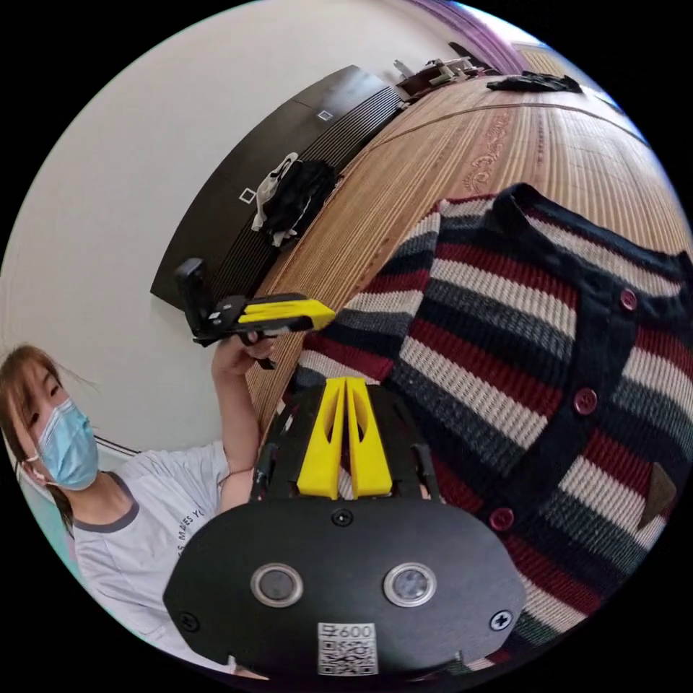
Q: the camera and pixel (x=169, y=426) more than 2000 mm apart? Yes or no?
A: no
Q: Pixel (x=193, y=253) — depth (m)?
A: about 0.811 m
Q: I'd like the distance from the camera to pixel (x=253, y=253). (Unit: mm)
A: about 914 mm
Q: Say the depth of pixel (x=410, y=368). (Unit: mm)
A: about 168 mm
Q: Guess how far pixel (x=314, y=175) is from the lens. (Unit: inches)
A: about 20.5 in
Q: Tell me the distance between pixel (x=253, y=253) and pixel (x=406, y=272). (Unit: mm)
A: about 998 mm
